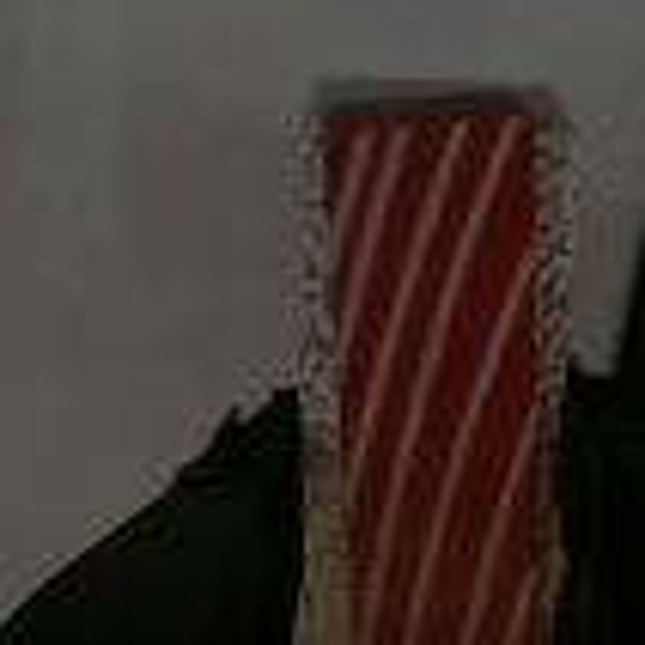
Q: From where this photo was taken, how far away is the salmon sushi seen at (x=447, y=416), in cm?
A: 12.5 centimeters
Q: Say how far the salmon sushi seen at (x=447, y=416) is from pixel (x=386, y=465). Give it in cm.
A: 1.0 centimeters
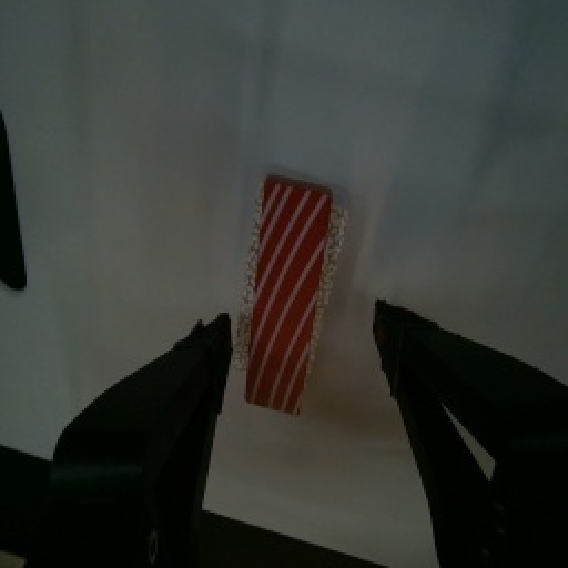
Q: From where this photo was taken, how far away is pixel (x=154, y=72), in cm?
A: 16.5 centimeters
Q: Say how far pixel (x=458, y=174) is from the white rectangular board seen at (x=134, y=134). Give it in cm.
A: 15.6 centimeters
